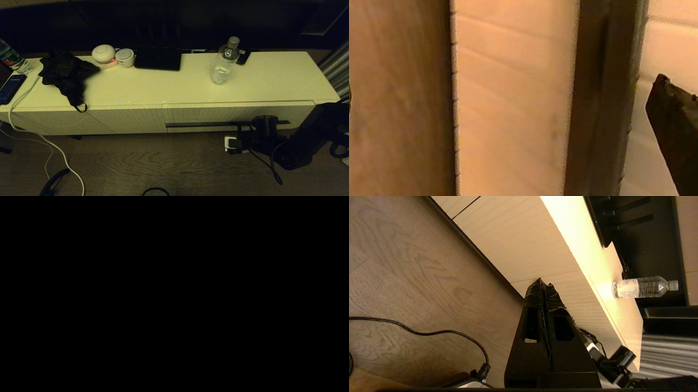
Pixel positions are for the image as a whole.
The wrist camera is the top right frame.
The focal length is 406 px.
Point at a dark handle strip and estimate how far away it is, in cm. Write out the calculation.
Pixel: (602, 103)
Endpoints: (570, 97), (632, 105)
Size in pixels = √((632 - 570)² + (105 - 97)²) = 63 px
True size ≈ 2.5 cm
Distance = focal length · true size / size in pixels = 406 · 2.5 / 63 = 16.1 cm
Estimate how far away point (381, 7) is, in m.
0.375
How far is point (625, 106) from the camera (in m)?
0.150
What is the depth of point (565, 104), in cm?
19.2
